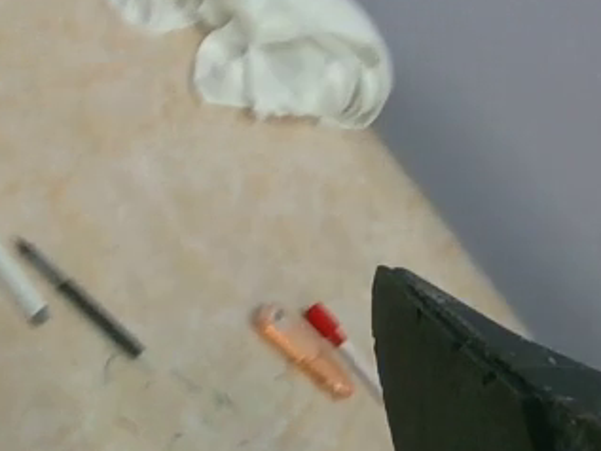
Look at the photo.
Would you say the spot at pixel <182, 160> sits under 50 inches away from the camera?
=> Yes
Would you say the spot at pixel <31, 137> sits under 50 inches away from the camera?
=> Yes
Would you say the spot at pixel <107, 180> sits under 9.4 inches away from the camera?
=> No
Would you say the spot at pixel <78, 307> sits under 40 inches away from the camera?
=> Yes
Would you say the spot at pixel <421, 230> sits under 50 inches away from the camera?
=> Yes
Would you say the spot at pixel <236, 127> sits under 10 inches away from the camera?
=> No
